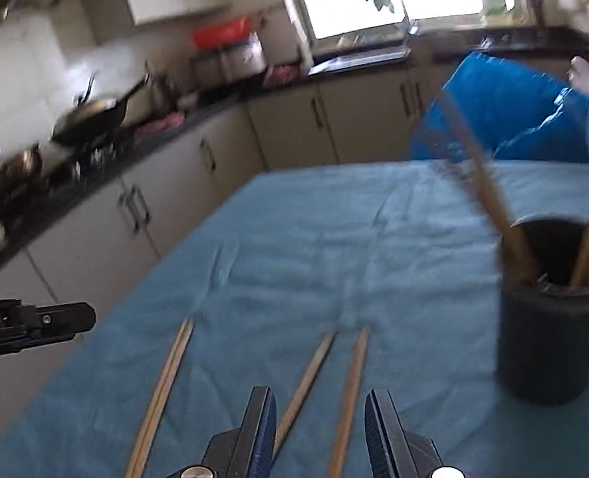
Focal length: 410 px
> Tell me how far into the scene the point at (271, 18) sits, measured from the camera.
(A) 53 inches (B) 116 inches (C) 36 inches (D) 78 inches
(D)
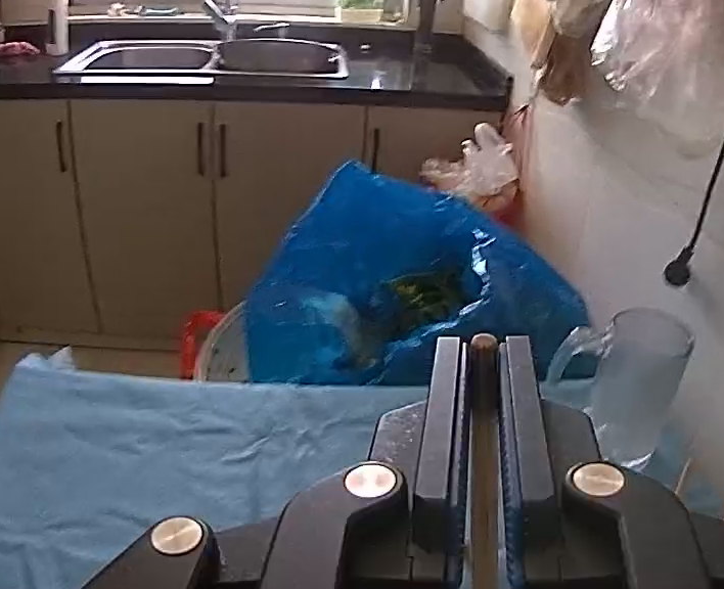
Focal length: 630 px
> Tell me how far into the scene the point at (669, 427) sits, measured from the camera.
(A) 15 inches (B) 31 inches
(B)
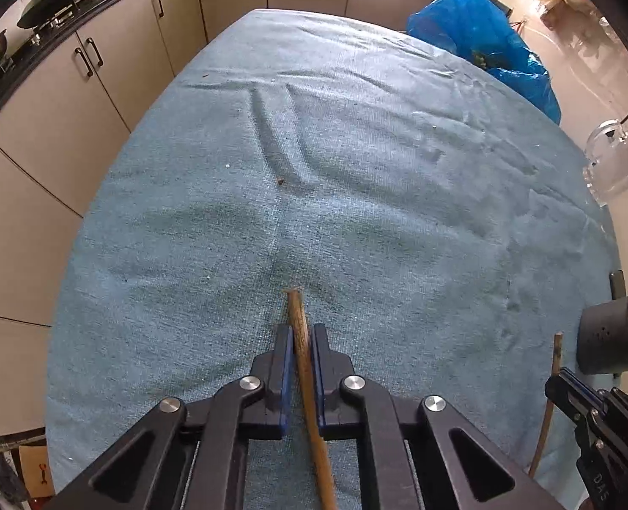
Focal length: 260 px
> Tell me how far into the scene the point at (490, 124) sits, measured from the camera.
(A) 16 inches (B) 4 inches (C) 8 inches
(C)
